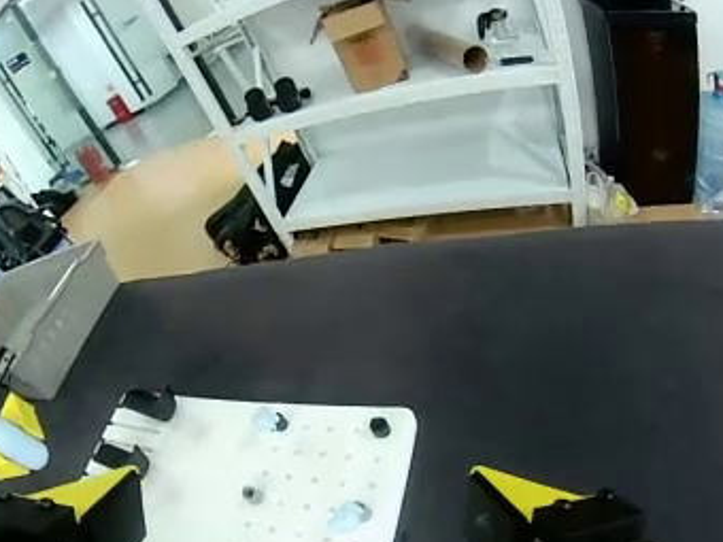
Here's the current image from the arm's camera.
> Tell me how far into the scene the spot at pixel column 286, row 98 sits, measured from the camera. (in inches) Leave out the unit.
56.3
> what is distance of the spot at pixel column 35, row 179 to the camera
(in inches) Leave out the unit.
147.9
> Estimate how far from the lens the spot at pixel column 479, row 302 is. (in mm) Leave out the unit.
358
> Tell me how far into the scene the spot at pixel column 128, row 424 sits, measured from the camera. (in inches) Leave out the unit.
14.6
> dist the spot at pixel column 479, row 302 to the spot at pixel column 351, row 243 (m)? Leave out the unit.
1.388
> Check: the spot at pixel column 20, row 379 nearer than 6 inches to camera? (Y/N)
N
